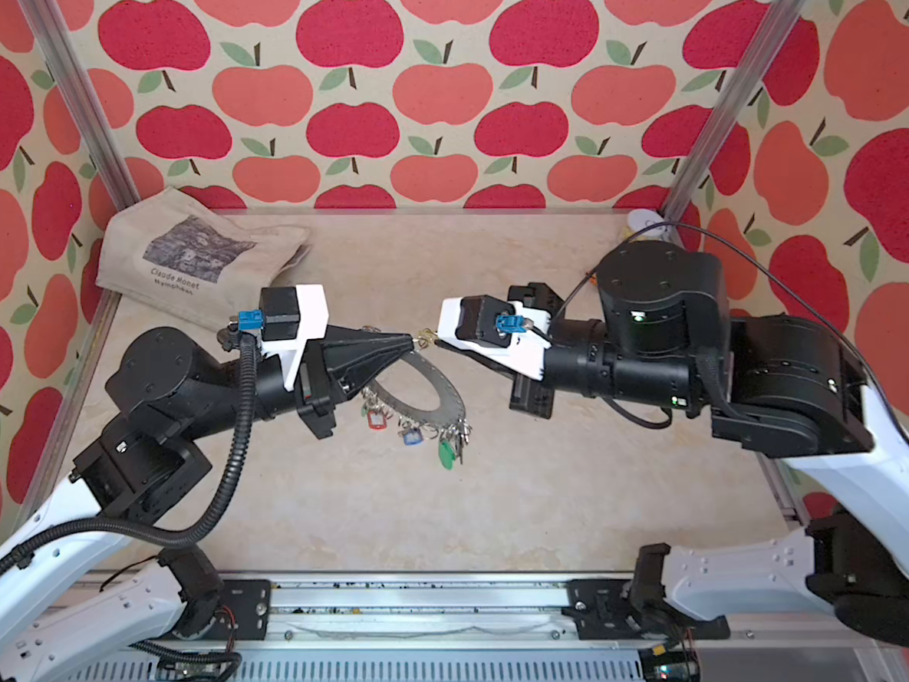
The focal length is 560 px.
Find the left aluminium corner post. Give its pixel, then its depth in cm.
(61, 52), 96.9 cm
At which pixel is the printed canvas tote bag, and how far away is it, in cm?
(158, 248), 106.5 cm
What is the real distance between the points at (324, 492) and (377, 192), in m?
0.651
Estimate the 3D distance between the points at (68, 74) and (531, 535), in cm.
108.3
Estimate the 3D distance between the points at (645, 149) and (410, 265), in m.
0.543
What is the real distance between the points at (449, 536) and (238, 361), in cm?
51.3
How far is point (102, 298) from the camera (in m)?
1.164
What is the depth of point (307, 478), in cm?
87.4
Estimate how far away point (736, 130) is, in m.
1.052
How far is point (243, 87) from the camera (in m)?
1.058
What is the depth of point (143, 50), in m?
1.006
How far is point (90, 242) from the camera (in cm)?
110.9
